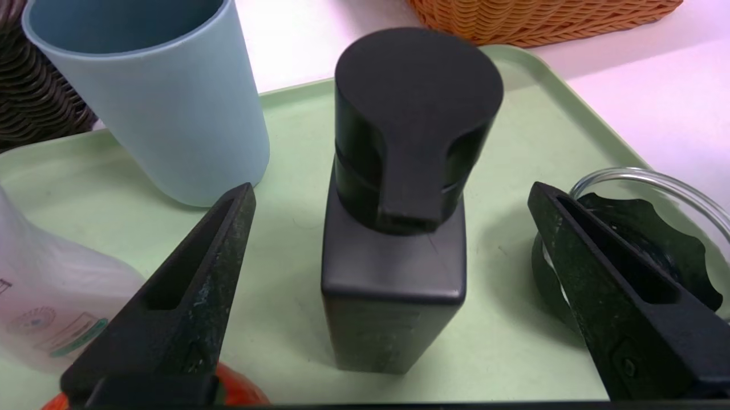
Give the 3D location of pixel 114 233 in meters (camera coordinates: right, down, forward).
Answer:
(-0.140, 0.017, 0.207)

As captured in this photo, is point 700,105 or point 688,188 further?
point 700,105

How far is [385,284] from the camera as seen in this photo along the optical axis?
8.6 centimetres

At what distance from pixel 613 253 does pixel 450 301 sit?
0.142 feet

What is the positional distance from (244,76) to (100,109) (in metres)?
0.057

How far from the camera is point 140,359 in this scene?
6.3 cm

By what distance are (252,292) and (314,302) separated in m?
0.033

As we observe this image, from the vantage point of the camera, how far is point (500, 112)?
0.856ft

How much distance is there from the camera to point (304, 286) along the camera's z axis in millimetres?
190

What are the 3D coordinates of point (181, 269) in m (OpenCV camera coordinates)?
(-0.042, 0.016, 0.086)

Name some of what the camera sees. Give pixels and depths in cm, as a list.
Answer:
- upright black pump bottle (393, 273): 8.7 cm

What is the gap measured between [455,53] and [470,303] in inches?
5.51

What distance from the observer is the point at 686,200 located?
0.564 ft

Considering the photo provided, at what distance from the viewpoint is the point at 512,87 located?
27.5 cm

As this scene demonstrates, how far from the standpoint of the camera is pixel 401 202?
6.5 cm

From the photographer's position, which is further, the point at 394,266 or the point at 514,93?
the point at 514,93

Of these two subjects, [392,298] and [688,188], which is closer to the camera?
[392,298]

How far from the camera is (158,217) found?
21.3 centimetres
